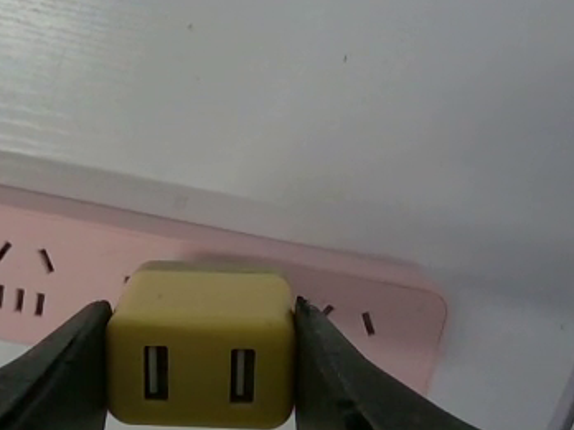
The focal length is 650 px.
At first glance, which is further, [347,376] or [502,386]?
[502,386]

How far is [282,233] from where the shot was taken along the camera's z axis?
21.7 centimetres

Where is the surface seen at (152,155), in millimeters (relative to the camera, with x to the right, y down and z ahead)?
(-44, -19, 210)

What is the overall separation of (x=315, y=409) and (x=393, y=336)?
0.096 meters

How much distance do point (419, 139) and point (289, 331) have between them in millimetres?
103

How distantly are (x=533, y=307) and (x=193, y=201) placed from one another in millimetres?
120

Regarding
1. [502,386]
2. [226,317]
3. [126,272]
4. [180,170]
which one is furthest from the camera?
[502,386]

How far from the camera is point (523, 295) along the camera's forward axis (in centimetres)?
22.5

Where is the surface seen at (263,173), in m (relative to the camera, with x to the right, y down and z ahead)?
(-0.008, -0.013, 0.213)

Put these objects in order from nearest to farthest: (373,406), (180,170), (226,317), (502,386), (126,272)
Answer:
(373,406) < (226,317) < (126,272) < (180,170) < (502,386)

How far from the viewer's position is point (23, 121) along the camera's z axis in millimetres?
206

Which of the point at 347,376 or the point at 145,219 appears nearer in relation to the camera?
the point at 347,376

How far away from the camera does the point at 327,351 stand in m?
0.111

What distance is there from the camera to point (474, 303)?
225 millimetres

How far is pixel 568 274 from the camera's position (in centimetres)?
22.4

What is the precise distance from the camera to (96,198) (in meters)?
0.212

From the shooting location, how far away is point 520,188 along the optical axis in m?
0.217

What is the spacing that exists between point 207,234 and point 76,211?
1.63 inches

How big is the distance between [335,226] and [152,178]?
6.3cm

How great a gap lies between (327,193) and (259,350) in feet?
0.307

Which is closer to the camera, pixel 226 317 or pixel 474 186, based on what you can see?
pixel 226 317

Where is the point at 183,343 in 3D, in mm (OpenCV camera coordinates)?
(-21, 26, 127)

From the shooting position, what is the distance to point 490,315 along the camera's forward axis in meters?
0.226
